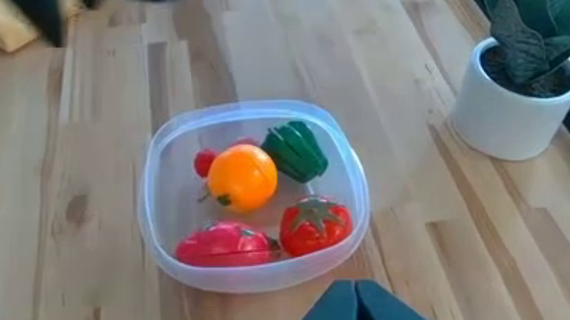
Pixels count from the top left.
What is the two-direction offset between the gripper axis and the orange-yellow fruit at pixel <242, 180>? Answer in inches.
Left 2.5 inches, down 2.3 inches.
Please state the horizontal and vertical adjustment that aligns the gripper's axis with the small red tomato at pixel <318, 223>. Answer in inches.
Left 0.1 inches, down 3.3 inches.
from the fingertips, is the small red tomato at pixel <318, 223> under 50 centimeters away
Yes.
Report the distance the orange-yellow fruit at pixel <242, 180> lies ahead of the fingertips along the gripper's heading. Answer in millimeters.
292 millimeters.
